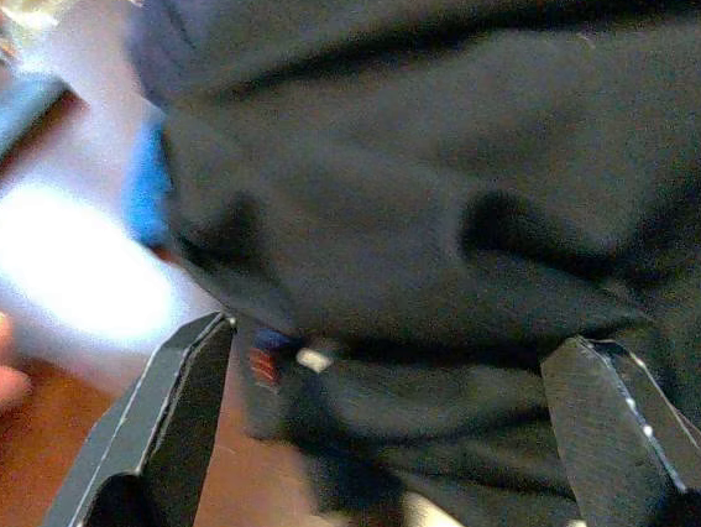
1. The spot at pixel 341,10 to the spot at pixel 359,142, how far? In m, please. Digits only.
0.047
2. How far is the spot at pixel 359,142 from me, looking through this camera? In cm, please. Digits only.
12.9
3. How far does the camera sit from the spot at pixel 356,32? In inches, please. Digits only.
5.7
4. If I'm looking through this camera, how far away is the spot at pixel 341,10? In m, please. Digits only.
0.147
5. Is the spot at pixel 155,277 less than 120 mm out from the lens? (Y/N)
N.
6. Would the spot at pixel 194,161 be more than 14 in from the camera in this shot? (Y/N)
N.
